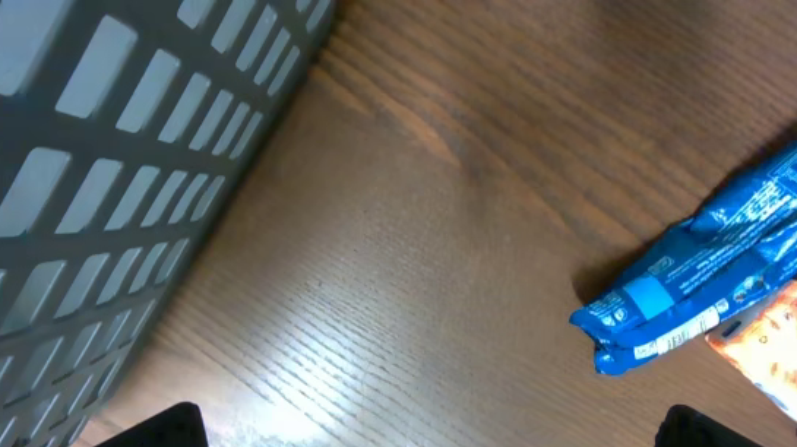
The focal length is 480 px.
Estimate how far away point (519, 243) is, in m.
0.28
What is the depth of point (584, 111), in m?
0.28
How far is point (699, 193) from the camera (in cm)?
27.6
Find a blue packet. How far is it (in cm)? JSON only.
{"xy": [737, 249], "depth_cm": 25.6}
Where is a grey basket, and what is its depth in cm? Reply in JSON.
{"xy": [123, 94], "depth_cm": 13.2}
